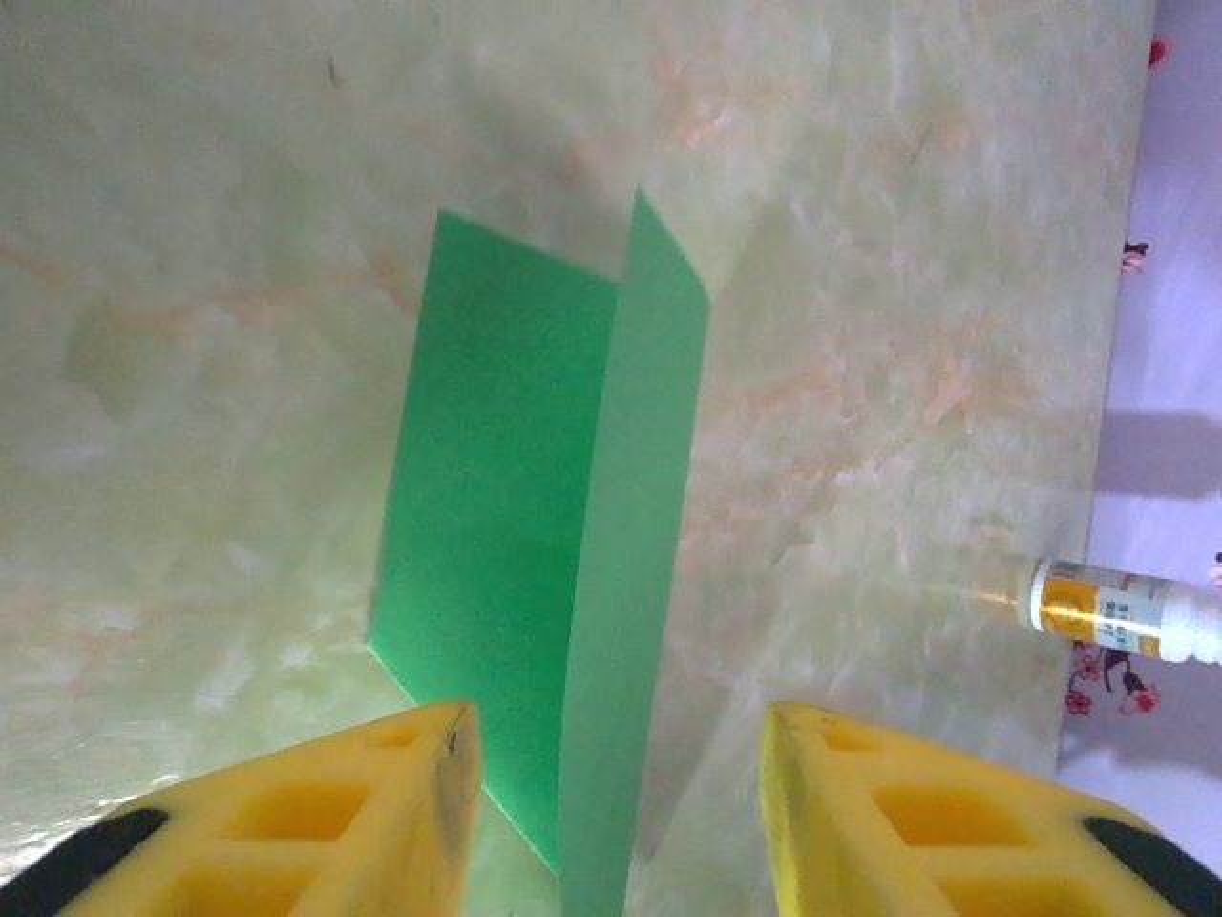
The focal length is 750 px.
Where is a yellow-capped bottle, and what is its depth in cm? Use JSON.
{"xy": [1127, 612], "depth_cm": 45.7}
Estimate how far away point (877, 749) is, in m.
0.077
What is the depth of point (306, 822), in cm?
7.2
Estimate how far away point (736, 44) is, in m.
0.242
